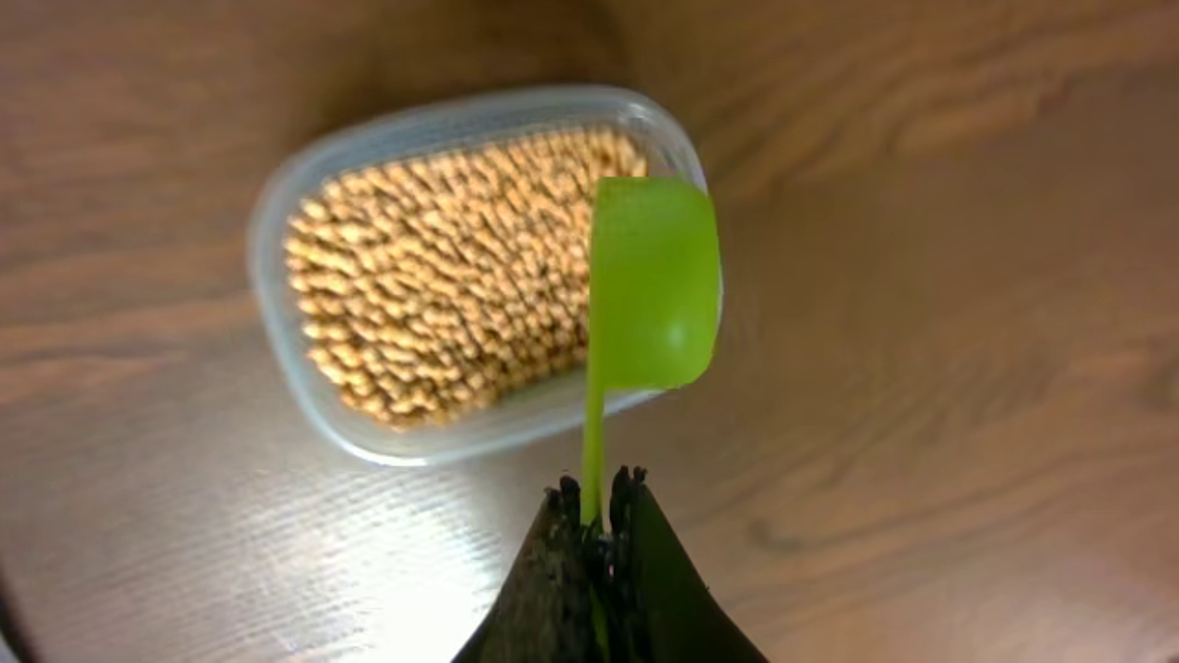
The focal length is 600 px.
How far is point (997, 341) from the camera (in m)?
0.37
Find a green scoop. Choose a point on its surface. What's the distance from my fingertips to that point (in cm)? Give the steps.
Where the fingertips would meet: pixel (582, 547), depth ≈ 9.5 cm
Green scoop: pixel (649, 277), depth ≈ 10.7 cm
Forward = object depth - fingertip depth = 10.7 - 9.5 = 1.2 cm
Right of the fingertips ≈ 1.2 cm
Down from the fingertips ≈ -4.4 cm
Total distance = √(forward² + right² + down²) = √(1.2² + 1.2² + (-4.4)²) = 4.7 cm
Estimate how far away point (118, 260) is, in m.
0.24
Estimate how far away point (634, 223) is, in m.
0.11
